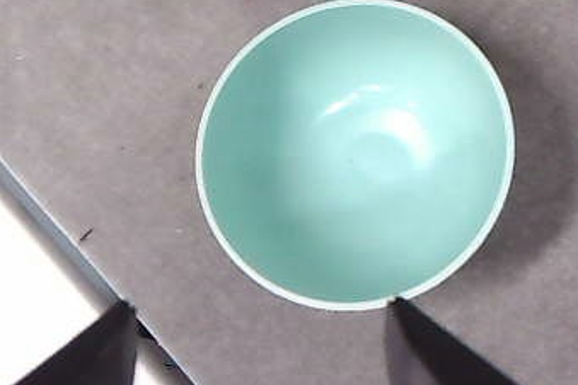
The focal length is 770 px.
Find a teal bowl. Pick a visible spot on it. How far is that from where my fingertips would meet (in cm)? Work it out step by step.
Where the fingertips would meet: pixel (263, 325), depth ≈ 12.3 cm
Teal bowl: pixel (355, 147), depth ≈ 33.9 cm
Ahead = object depth - fingertip depth = 33.9 - 12.3 = 21.6 cm
Right of the fingertips ≈ 4.2 cm
Down from the fingertips ≈ -2.7 cm
Total distance = √(ahead² + right² + down²) = √(21.6² + 4.2² + (-2.7)²) = 22.2 cm
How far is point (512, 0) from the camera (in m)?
0.338
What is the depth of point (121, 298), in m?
0.362
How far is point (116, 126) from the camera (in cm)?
38.4
